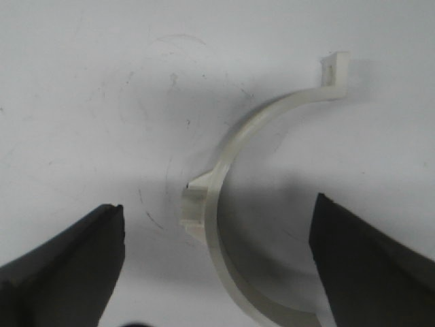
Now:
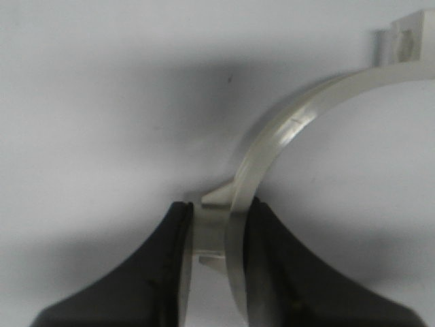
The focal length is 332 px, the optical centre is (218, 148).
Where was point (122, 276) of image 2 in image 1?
on the gripper
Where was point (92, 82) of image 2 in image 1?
out of view
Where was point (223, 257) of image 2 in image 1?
moved
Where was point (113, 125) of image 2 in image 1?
out of view
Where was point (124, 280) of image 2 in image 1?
on the gripper
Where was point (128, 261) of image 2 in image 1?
on the gripper
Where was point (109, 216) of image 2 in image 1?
out of view
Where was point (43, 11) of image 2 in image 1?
out of view
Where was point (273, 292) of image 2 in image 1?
on the gripper
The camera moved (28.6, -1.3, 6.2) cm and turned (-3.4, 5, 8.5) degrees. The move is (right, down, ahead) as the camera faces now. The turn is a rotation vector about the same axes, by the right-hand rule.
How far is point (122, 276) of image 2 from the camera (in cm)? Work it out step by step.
In image 1: it moves with the camera, so can't triangulate
Depth by eye ~ 7.2 cm
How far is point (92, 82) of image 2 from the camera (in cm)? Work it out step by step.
In image 1: out of view, so can't triangulate
Depth by eye ~ 12.8 cm
